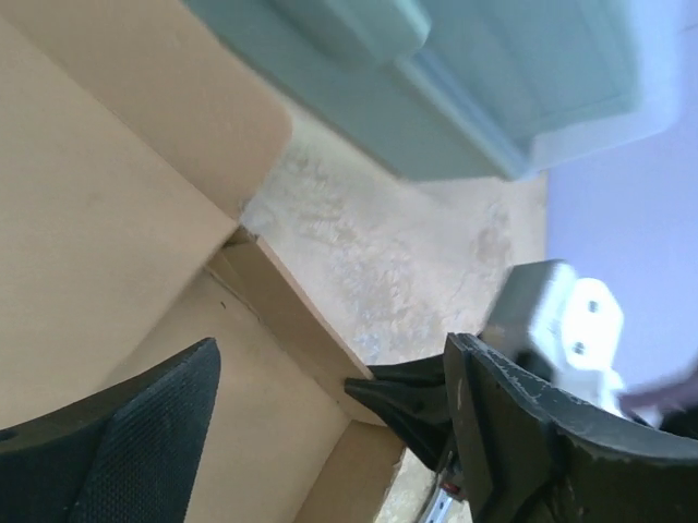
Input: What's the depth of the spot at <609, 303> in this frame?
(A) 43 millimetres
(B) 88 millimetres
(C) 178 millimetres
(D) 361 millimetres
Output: C
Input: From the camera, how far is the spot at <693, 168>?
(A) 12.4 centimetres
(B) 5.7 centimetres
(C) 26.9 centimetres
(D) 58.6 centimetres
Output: D
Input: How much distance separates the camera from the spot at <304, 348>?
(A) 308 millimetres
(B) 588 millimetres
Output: A
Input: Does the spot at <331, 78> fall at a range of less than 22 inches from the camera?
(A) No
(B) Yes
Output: B
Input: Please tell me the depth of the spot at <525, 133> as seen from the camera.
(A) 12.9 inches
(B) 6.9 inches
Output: A
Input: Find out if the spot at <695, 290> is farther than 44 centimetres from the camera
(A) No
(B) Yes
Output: B
